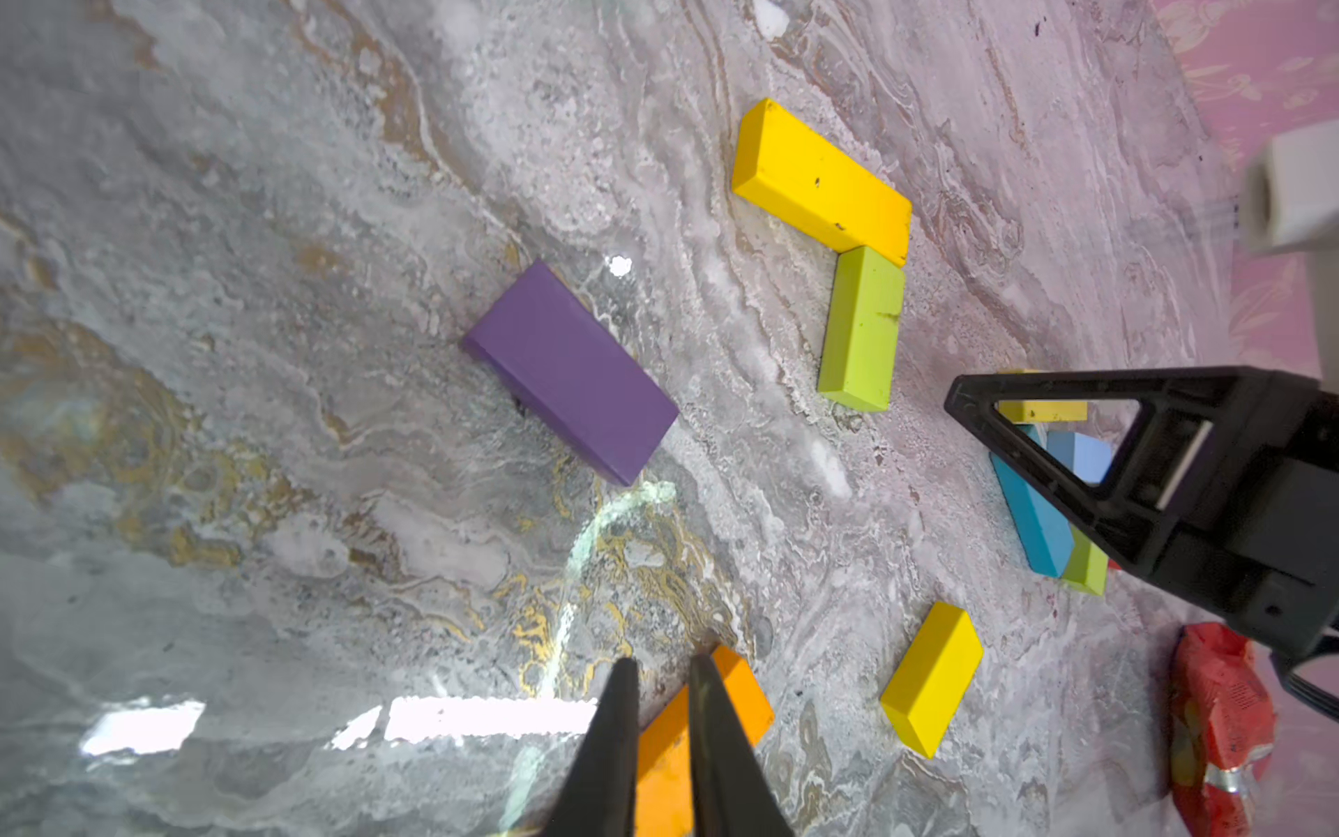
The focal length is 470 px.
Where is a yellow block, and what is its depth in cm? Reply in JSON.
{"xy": [797, 176], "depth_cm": 17.6}
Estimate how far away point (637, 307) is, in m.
0.16
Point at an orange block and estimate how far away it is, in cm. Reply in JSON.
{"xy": [662, 748], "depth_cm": 14.7}
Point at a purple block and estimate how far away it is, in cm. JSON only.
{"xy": [560, 361], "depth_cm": 12.9}
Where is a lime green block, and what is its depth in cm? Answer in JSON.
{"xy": [862, 312], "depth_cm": 19.6}
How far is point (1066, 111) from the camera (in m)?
0.34
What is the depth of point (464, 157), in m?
0.13
